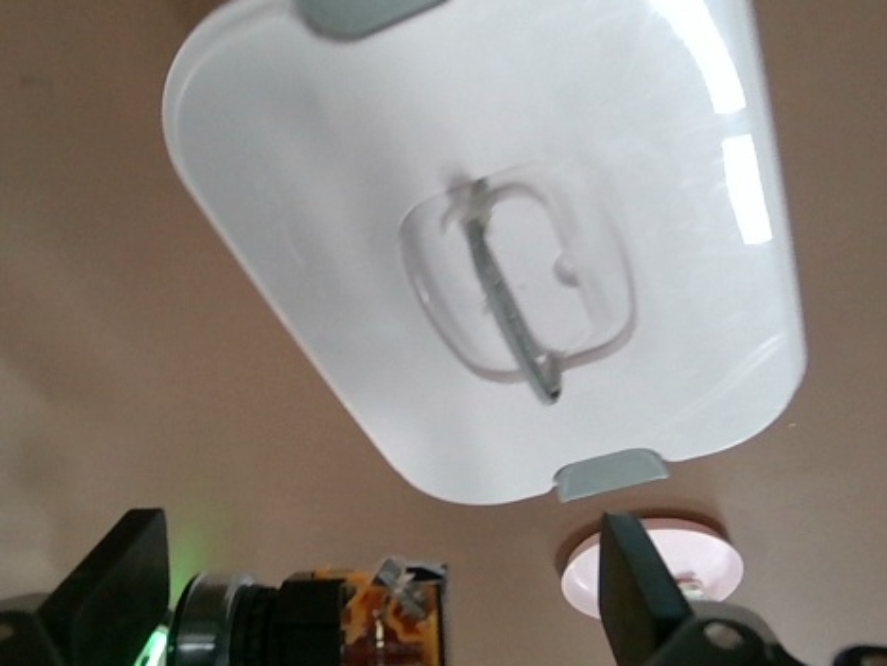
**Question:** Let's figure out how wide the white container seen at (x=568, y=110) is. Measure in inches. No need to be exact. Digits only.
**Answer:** 9

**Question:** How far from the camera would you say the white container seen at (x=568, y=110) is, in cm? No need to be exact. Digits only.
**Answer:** 29

